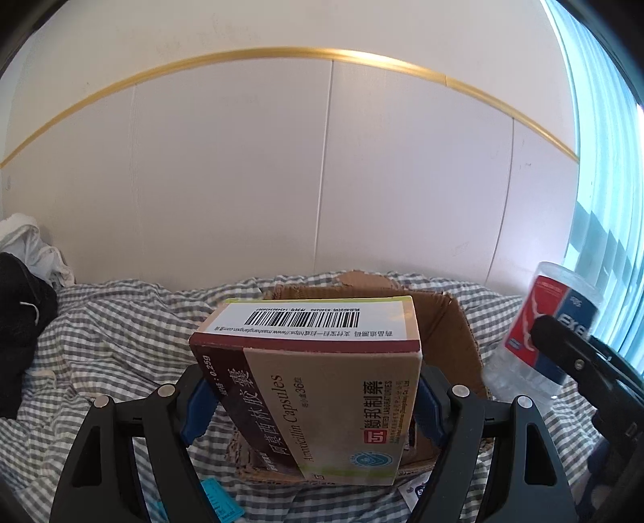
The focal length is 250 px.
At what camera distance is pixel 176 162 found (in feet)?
1.21

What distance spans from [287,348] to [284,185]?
37.1 centimetres

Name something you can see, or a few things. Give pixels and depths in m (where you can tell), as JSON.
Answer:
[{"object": "checked cloth", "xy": [112, 322], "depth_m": 0.334}, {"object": "small teal packet", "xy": [221, 499]}, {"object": "capsule box", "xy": [322, 399], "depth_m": 0.074}, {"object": "pale panelled wall", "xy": [281, 181], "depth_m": 0.393}, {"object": "cardboard box", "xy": [459, 325], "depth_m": 0.293}]

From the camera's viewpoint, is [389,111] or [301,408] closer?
[301,408]

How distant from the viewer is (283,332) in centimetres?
7.6

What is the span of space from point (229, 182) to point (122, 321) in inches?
12.43

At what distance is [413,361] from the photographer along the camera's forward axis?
0.201 ft

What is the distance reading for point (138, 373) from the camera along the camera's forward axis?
1.013ft

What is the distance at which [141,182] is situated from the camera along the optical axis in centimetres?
38.0

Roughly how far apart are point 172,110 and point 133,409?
0.48 m

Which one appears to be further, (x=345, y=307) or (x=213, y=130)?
(x=213, y=130)

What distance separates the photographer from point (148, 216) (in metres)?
0.41

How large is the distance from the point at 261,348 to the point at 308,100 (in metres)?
0.41

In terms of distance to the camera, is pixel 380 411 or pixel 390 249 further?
pixel 390 249

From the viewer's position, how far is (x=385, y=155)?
373 millimetres

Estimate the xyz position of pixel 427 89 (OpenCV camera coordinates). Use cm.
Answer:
(20.4, -33.1, 31.5)

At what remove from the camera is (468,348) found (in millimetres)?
264

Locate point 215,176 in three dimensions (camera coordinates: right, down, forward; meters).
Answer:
(-0.171, -0.172, 0.385)
